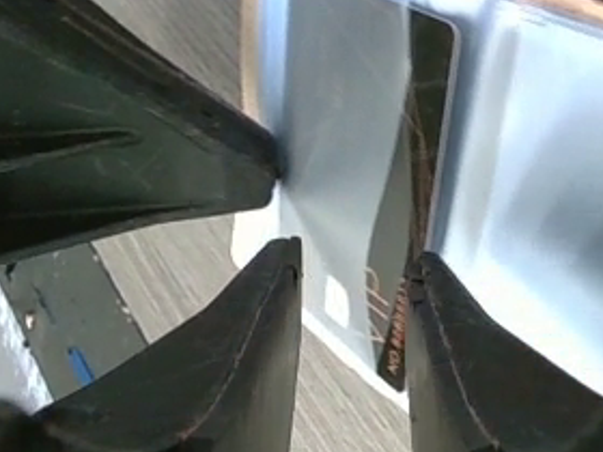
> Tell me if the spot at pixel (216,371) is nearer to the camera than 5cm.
nope
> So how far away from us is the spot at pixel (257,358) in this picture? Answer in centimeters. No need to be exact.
9cm
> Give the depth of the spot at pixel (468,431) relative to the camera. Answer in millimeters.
69mm
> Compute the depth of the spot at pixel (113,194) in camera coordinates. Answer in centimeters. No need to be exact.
20cm
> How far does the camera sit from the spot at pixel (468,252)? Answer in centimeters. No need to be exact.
16cm
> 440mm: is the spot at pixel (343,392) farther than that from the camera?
nope
